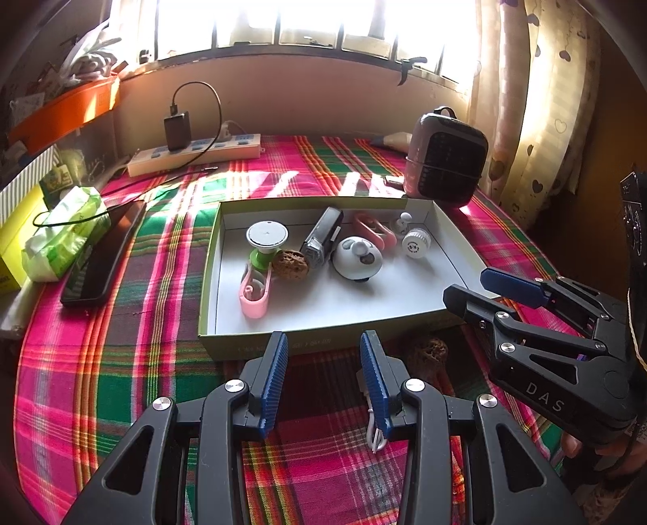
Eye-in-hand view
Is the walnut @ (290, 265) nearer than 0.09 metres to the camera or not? No
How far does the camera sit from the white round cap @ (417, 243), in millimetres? 230
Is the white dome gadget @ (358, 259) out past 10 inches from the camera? No
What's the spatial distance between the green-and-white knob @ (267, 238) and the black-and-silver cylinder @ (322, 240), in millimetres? 45
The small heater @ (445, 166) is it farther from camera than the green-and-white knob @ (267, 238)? Yes
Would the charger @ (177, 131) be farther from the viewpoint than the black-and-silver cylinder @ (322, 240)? Yes
